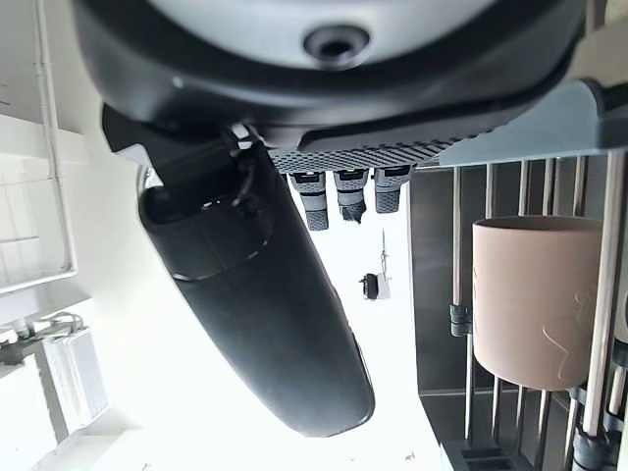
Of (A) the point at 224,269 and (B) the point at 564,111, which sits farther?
(B) the point at 564,111

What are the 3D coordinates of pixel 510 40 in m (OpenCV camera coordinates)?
(0.031, -0.033, 0.047)

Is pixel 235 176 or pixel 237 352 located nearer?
pixel 235 176

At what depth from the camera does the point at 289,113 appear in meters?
0.058

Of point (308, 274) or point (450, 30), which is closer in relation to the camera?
point (450, 30)

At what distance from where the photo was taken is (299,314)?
0.089 metres

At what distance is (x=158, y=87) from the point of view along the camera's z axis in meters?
0.051

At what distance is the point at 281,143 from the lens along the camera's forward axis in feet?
0.244

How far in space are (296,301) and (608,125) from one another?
119 mm

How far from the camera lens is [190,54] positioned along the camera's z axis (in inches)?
1.86

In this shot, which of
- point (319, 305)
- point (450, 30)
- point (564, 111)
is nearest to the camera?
point (450, 30)

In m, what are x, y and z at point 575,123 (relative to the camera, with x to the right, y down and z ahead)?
(0.098, -0.046, 0.110)

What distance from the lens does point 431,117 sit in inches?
2.36

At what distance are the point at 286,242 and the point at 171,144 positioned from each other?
3.7 centimetres

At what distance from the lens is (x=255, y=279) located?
82 mm

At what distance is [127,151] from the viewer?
62 mm

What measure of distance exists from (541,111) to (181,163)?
5.81 inches

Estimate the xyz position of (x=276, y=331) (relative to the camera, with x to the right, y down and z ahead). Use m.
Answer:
(-0.011, 0.025, 0.088)

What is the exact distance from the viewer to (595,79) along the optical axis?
0.098 m

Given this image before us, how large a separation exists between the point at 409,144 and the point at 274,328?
0.063 meters

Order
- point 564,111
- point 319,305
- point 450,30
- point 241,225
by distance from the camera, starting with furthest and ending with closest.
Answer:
point 564,111 > point 319,305 > point 241,225 > point 450,30

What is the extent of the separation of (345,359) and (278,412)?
0.030 meters

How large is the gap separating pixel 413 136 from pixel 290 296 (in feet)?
0.175
